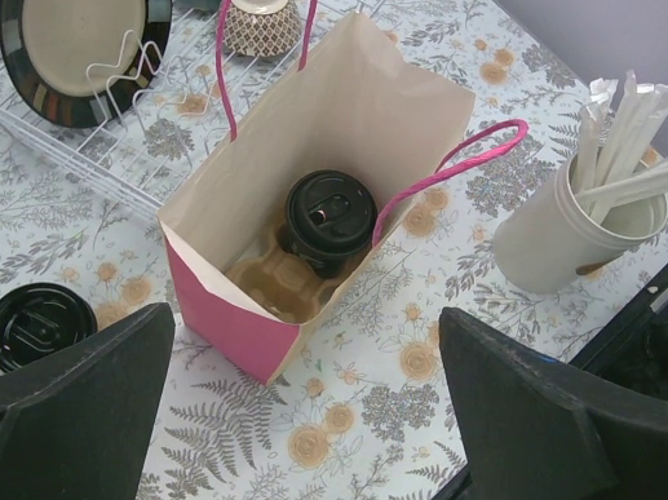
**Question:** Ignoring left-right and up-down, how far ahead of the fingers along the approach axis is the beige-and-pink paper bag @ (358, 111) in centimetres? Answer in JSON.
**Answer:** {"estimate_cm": 28.1}

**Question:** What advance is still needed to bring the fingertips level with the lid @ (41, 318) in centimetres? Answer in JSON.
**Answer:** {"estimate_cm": 17.4}

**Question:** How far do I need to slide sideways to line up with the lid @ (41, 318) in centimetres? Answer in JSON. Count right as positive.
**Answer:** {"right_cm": -25.1}

